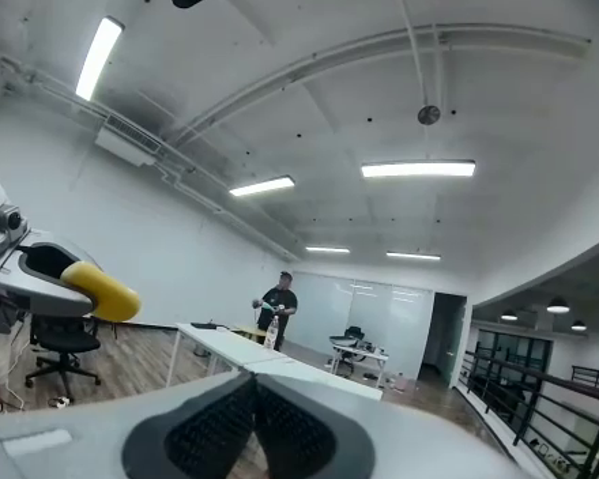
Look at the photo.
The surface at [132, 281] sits 2.85 m from the camera.
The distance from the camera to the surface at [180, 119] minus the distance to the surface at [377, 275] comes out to -3.20 m.
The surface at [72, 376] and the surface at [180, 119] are 3.51 m apart.
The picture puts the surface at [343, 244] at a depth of 6.59 m.
